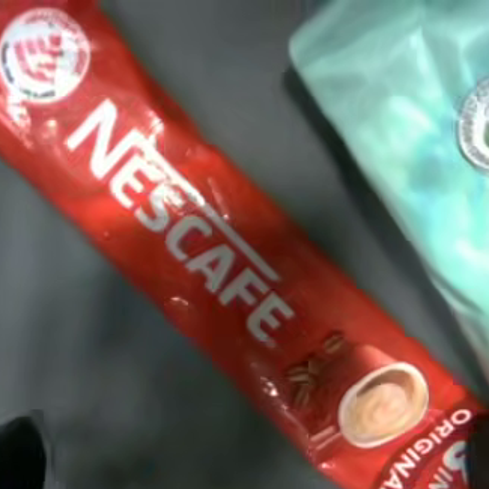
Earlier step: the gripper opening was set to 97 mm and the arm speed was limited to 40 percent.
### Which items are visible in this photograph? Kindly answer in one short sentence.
A red Nescafe stick packet and part of a pale turquoise package lie on a dark grey surface, with black shapes at the lower edges.

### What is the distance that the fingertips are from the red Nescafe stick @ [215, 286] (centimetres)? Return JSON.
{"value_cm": 3.2}

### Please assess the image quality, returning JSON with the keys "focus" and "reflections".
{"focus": "slightly soft, with large lettering still legible", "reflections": "bright highlights on the shiny packaging"}

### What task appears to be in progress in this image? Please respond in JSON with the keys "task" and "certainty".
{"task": "handling or picking up small packaged items from a dark surface", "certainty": "low"}

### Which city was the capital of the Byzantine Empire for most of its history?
Constantinople

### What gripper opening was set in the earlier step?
The gripper opening was set to 97 mm.

